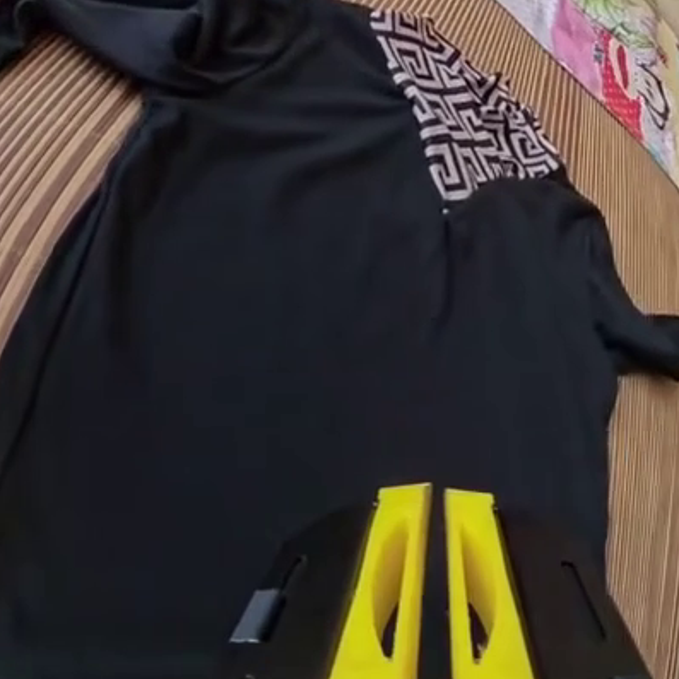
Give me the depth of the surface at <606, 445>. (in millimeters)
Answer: Its depth is about 392 millimeters.
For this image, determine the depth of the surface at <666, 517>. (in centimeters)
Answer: Looks like 43 centimeters.
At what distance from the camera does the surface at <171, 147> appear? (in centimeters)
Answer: It's roughly 30 centimeters from the lens.
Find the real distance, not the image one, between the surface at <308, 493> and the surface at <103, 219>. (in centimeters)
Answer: ~20 centimeters
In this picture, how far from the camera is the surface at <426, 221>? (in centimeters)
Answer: About 38 centimeters.
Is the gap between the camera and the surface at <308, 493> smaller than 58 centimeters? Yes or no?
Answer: Yes
